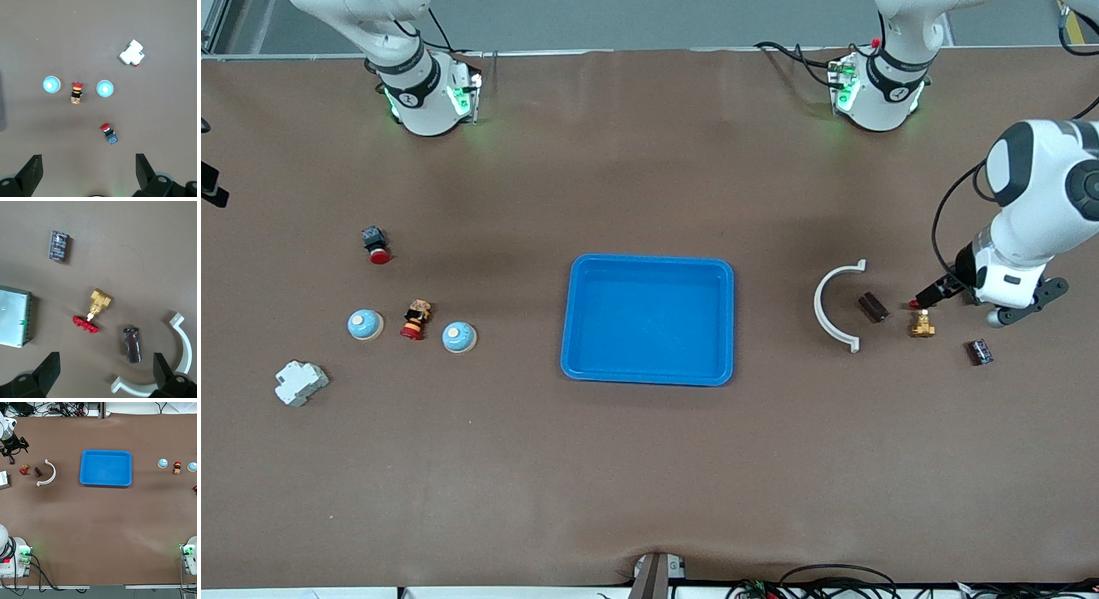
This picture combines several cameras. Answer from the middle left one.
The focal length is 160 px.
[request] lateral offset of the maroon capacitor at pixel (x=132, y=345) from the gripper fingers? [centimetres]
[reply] right by 3.9cm
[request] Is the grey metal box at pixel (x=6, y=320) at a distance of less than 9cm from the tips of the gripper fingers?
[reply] no
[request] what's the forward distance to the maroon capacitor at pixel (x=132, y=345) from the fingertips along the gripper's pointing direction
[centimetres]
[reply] 12.3cm
